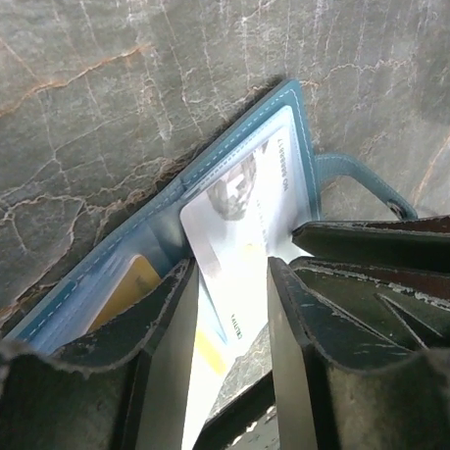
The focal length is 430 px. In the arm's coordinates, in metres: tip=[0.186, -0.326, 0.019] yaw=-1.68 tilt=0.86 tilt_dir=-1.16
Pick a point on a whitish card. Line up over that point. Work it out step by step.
Whitish card: at (245, 205)
Where the gripper would land: (219, 262)
Offset right in the image ≈ 0.014 m
Offset up in the image ≈ 0.018 m
Image right, in the arm's axes = (cos(yaw), sin(yaw)) = (cos(-1.68), sin(-1.68)) = (-0.109, -0.994)
Image up, in the arm's axes = (-sin(yaw), cos(yaw)) = (0.994, -0.109)
Move = offset right · image right + offset up · image up = 0.014 · (-0.109, -0.994) + 0.018 · (0.994, -0.109) = (0.016, -0.016) m
New position = tip + move = (0.186, -0.326) + (0.016, -0.016) = (0.202, -0.342) m
Length of the move = √(0.016² + (-0.016)²) = 0.023 m
Lined up before the move (within 0.02 m)? 0.023 ≥ 0.02, so no
